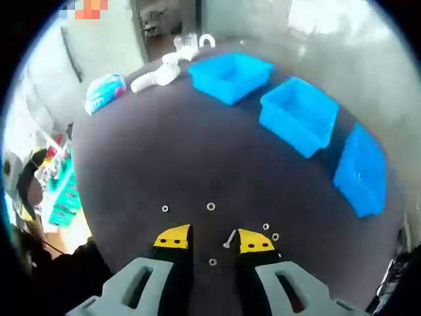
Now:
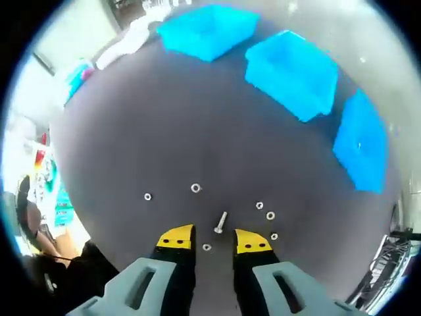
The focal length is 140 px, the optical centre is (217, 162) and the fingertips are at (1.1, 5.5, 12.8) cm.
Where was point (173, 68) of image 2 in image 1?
[199, 106]
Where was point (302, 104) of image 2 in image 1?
[304, 140]
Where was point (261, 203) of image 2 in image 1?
[267, 224]
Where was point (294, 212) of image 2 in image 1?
[297, 234]
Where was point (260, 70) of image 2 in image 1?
[272, 114]
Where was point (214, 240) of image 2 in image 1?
[221, 255]
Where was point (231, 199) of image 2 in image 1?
[241, 218]
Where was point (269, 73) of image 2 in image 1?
[278, 116]
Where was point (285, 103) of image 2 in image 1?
[291, 142]
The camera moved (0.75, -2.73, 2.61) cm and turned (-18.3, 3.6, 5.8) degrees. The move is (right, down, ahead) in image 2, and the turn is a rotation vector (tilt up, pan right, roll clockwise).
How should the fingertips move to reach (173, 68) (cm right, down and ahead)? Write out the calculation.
Match in image 1: (199, 106)
Lens distortion: too large to triangulate
Estimated depth ≈ 17.6 cm
Right of the camera ≈ -7.0 cm
Down from the camera ≈ -14.8 cm
From the fingertips = (right, down, depth) − fingertips = (-7.0, -14.8, 17.6) − (1.1, 5.5, 12.8) = (-8.1, -20.3, 4.8) cm
If I closed now, would that point be between the fingertips? no
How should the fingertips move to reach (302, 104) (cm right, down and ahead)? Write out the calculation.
Match in image 1: (304, 140)
Lens distortion: too large to triangulate
Estimated depth ≈ 14.1 cm
Right of the camera ≈ 10.6 cm
Down from the camera ≈ -7.3 cm
From the fingertips = (right, down, depth) − fingertips = (10.6, -7.3, 14.1) − (1.1, 5.5, 12.8) = (9.5, -12.8, 1.3) cm
If I closed now, would that point be between the fingertips? no
